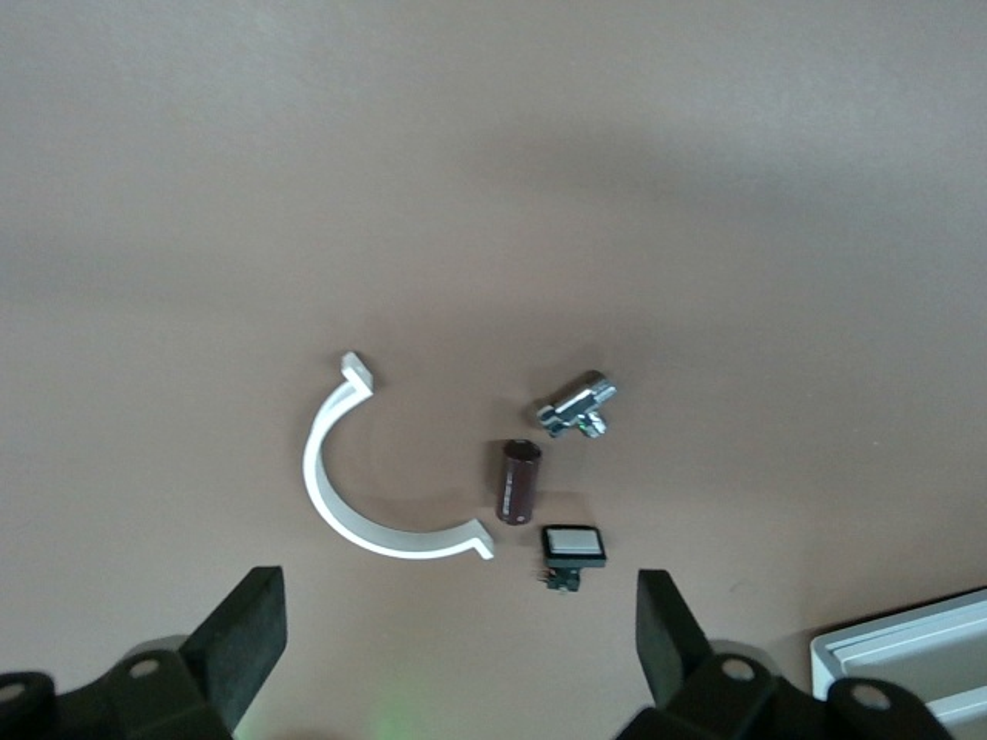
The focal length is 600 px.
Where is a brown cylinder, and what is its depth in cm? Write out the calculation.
Position in the image: (522, 455)
Opposite edges: (514, 525), (523, 440)
Size in pixels = √((523 - 514)² + (525 - 440)²) = 85 px
True size ≈ 6.7 cm
Distance from the camera = focal length · true size / size in pixels = 600 · 6.7 / 85 = 47.3 cm
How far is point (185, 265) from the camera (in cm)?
38.4
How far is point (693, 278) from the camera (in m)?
0.42
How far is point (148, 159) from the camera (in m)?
0.35
